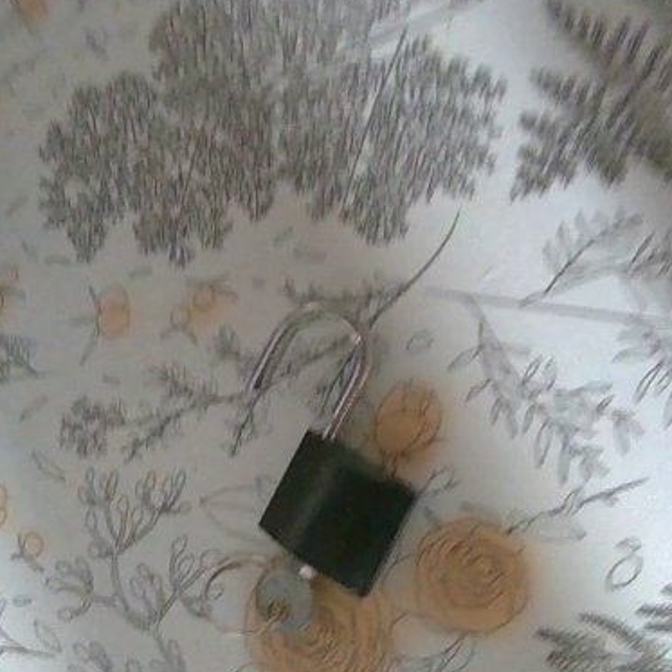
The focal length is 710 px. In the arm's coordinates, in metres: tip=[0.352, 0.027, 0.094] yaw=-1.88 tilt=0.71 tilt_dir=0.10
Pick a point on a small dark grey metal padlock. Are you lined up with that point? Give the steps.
Small dark grey metal padlock: pixel (336, 512)
Where the gripper would land, going straight down: (445, 531)
Error right in the picture ≈ -0.024 m
Error up in the picture ≈ 0.005 m
Picture right, in the arm's axes = (cos(yaw), sin(yaw)) = (cos(-1.88), sin(-1.88)) = (-0.304, -0.953)
Picture up, in the arm's axes = (-sin(yaw), cos(yaw)) = (0.953, -0.304)
Move = error right · picture right + error up · picture up = -0.024 · (-0.304, -0.953) + 0.005 · (0.953, -0.304) = (0.012, 0.021) m
Target = tip + move = (0.352, 0.027) + (0.012, 0.021) = (0.364, 0.048) m
Distance to move = √(0.012² + 0.021²) = 0.024 m
Lined up (within 0.02 m)? 0.024 ≥ 0.02, so no
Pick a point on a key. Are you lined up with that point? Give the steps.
Key: pixel (283, 597)
Where the gripper would land, going straight down: (445, 531)
Error right in the picture ≈ -0.042 m
Error up in the picture ≈ -0.017 m
Picture right, in the arm's axes = (cos(yaw), sin(yaw)) = (cos(-1.88), sin(-1.88)) = (-0.304, -0.953)
Picture up, in the arm's axes = (-sin(yaw), cos(yaw)) = (0.953, -0.304)
Move = error right · picture right + error up · picture up = -0.042 · (-0.304, -0.953) + (-0.017) · (0.953, -0.304) = (-0.003, 0.045) m
Target = tip + move = (0.352, 0.027) + (-0.003, 0.045) = (0.349, 0.072) m
Distance to move = √((-0.003)² + 0.045²) = 0.045 m
Lined up (within 0.02 m)? 0.045 ≥ 0.02, so no
